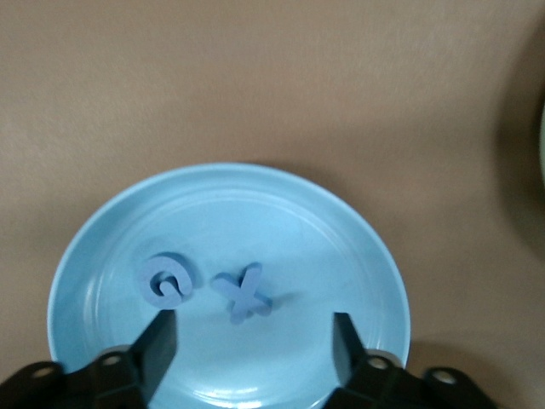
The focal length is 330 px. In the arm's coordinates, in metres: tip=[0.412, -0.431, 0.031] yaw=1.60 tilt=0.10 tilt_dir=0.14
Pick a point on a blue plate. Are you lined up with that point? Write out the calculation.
Blue plate: pixel (222, 219)
Spot straight below the gripper: (256, 309)
Offset right in the picture ≈ -0.018 m
Offset up in the picture ≈ 0.052 m
Picture right, in the arm's axes = (cos(yaw), sin(yaw)) = (cos(1.60), sin(1.60)) = (-0.029, 1.000)
Picture up, in the arm's axes = (-sin(yaw), cos(yaw)) = (-1.000, -0.029)
Move = offset right · picture right + offset up · picture up = -0.018 · (-0.029, 1.000) + 0.052 · (-1.000, -0.029) = (-0.051, -0.020) m
Goal = tip + move = (0.412, -0.431) + (-0.051, -0.020) = (0.361, -0.451) m
Length of the move = √((-0.051)² + (-0.020)²) = 0.055 m
Lined up (within 0.02 m)? 0.055 ≥ 0.02, so no
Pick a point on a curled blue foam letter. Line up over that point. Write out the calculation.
Curled blue foam letter: pixel (165, 281)
Spot straight below the gripper: (256, 309)
Offset right in the picture ≈ -0.051 m
Offset up in the picture ≈ 0.017 m
Picture right, in the arm's axes = (cos(yaw), sin(yaw)) = (cos(1.60), sin(1.60)) = (-0.029, 1.000)
Picture up, in the arm's axes = (-sin(yaw), cos(yaw)) = (-1.000, -0.029)
Move = offset right · picture right + offset up · picture up = -0.051 · (-0.029, 1.000) + 0.017 · (-1.000, -0.029) = (-0.016, -0.051) m
Goal = tip + move = (0.412, -0.431) + (-0.016, -0.051) = (0.396, -0.482) m
Length of the move = √((-0.016)² + (-0.051)²) = 0.053 m
Lined up before the move (within 0.02 m)? 0.053 ≥ 0.02, so no
